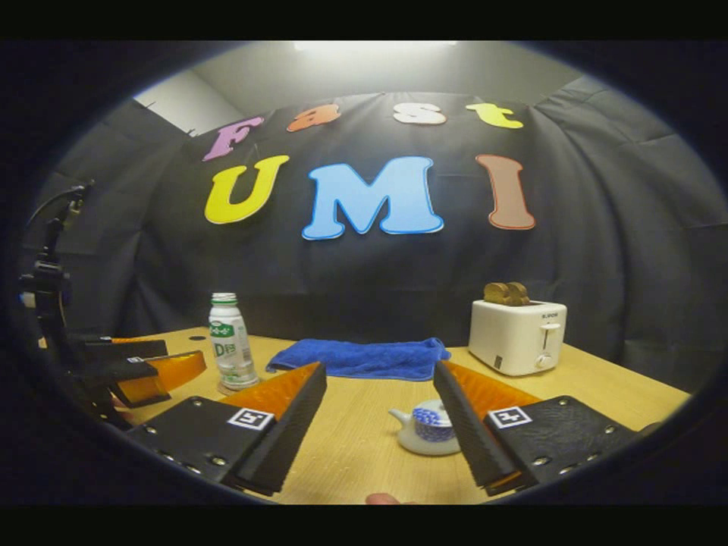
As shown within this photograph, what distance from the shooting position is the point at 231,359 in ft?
0.903

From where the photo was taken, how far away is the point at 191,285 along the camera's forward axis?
632 millimetres

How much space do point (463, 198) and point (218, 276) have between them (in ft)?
2.708

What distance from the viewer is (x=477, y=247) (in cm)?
52.9

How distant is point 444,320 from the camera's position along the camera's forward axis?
1.760 feet

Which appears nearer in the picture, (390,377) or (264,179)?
(390,377)

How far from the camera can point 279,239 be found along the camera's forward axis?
634 millimetres

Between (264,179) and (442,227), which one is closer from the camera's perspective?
(442,227)

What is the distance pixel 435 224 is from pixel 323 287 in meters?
0.343

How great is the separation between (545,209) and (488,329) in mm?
472

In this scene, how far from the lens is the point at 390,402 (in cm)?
28.9

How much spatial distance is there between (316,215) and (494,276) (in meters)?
0.507

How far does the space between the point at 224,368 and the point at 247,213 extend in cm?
58.9

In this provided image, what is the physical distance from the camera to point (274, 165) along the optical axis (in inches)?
26.26

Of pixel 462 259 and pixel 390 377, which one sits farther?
pixel 462 259

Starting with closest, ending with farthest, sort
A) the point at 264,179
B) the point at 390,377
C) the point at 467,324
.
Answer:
the point at 390,377 → the point at 467,324 → the point at 264,179

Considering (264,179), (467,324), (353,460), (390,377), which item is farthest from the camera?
(264,179)

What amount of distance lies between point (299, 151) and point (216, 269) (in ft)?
1.790

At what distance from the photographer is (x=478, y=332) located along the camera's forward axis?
446mm

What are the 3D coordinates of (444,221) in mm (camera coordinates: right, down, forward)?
(203, -154, 548)

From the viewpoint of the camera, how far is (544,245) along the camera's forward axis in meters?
0.486

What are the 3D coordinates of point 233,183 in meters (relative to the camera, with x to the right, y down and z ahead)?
(-0.477, -0.385, 0.670)

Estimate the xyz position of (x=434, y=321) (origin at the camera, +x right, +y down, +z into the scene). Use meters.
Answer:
(0.175, 0.133, 0.542)
